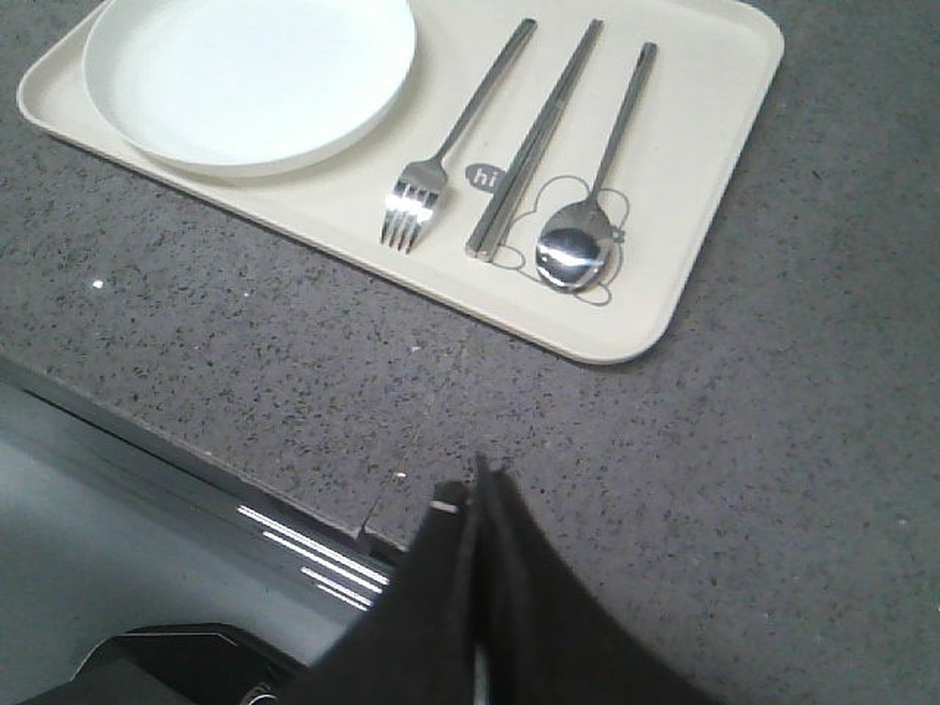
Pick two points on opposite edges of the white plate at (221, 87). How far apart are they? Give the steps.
True span ≈ 17.0 cm
Opposite edges: (87, 88), (398, 88)
Apparent span = 398 - 87 = 311 px
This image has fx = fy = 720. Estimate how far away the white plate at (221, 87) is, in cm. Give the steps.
Distance = focal length · true span / apparent span = 720 · 17.0 / 311 = 39.4 cm
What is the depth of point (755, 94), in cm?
41.1
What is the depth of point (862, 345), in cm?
33.9
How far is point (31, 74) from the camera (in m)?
0.408
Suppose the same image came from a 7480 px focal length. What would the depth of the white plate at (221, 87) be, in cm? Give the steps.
Distance = focal length · true span / apparent span = 7480 · 17.0 / 311 = 408.9 cm
